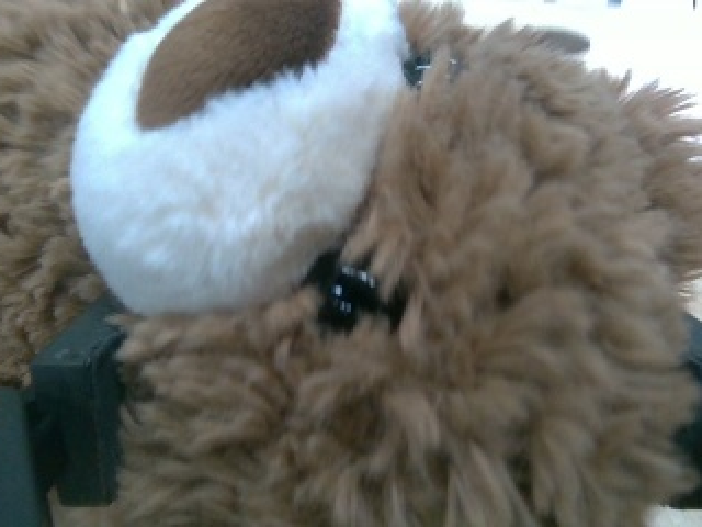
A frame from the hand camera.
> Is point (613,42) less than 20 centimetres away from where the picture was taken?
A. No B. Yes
A
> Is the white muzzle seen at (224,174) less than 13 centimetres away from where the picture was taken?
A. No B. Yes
B
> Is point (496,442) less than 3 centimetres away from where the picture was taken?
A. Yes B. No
B
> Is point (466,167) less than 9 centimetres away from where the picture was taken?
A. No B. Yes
B
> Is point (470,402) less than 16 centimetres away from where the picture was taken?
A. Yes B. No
A
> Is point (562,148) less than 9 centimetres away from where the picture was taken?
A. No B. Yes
B
